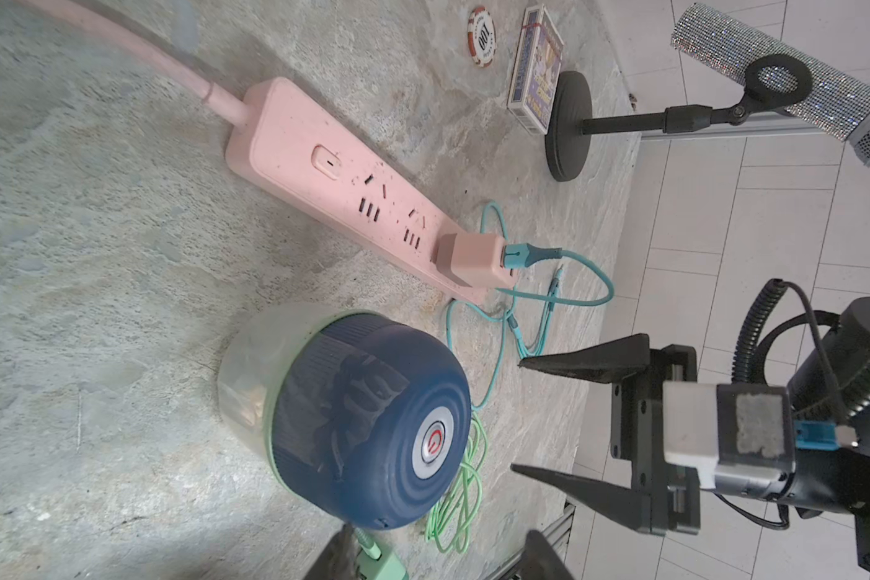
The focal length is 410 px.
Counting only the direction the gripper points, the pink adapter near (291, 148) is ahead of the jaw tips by 14.1 centimetres.
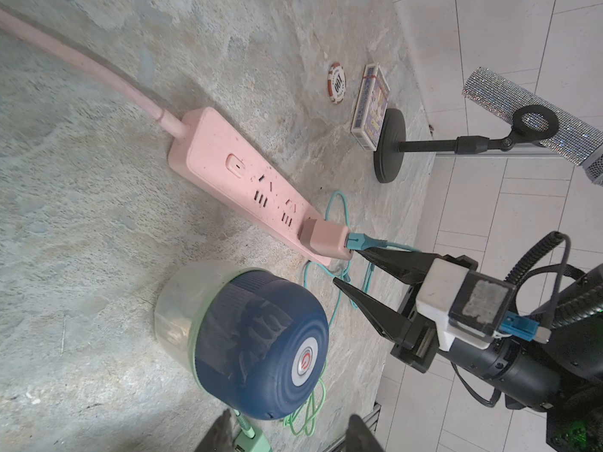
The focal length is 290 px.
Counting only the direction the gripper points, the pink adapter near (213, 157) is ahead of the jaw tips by 14.2 centimetres.
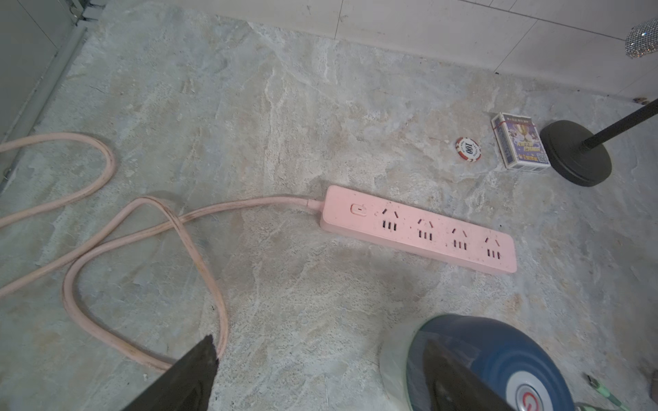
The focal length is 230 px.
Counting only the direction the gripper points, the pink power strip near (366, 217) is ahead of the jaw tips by 15.4 centimetres.
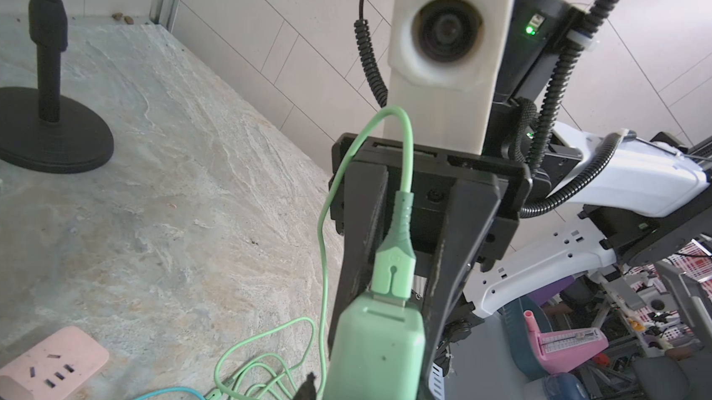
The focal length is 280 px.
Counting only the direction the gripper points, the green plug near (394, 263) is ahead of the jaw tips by 1.0 centimetres.
